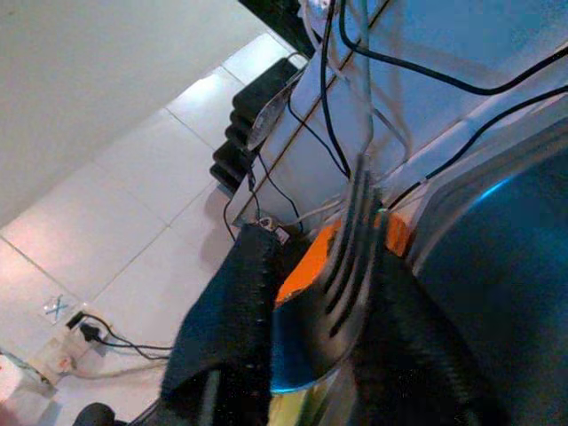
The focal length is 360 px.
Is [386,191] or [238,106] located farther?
[238,106]

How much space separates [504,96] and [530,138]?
0.209ft

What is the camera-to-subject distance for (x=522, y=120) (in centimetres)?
37.9

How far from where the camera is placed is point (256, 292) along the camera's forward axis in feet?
0.222

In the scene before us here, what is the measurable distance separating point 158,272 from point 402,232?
69.9cm

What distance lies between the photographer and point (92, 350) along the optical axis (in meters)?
0.825

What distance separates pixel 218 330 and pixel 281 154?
63.0 cm

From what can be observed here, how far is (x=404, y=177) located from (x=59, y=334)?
82.0 cm

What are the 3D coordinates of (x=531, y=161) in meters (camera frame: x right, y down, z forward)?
(0.229, -0.044, 0.325)

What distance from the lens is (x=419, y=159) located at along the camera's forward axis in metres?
0.506

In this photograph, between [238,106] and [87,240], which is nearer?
[238,106]

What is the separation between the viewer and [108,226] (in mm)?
930

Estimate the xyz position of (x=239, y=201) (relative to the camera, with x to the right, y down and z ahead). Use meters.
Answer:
(-0.113, -0.019, 0.920)

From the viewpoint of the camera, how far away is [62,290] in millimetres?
848

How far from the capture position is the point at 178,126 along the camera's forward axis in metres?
1.090

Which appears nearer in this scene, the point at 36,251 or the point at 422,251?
the point at 422,251

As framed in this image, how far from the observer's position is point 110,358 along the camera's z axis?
830 mm
